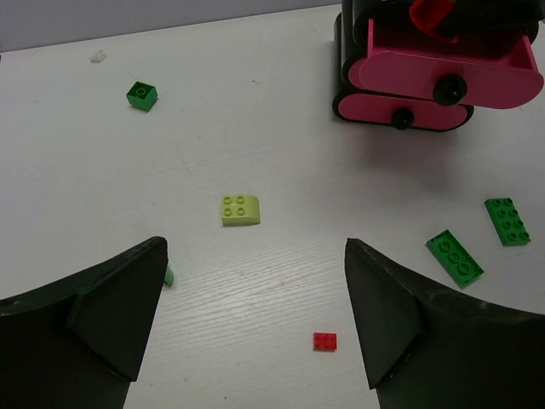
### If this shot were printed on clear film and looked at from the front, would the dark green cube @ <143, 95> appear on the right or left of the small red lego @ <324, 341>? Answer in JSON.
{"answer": "left"}

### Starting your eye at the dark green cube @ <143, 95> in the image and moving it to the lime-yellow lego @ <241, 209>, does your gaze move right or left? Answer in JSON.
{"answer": "right"}

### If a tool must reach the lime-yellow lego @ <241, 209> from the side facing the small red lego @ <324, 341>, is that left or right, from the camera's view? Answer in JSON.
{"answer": "right"}

